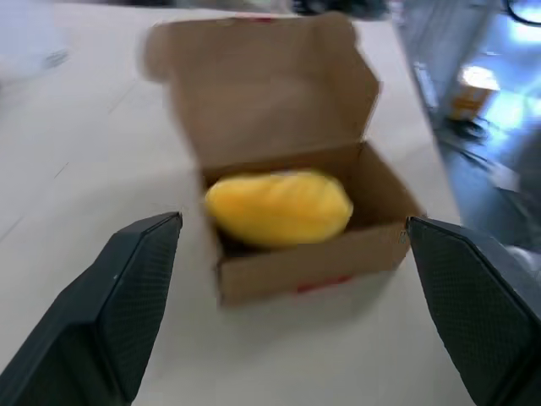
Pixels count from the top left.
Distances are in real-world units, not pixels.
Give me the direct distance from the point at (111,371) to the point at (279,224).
Just about 184 millimetres.

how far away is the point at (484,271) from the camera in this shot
66 millimetres or so.

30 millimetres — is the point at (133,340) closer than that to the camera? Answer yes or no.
no

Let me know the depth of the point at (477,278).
68 millimetres, roughly.

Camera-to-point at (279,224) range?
241 millimetres from the camera.

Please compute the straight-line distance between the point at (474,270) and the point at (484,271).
Around 3 millimetres.

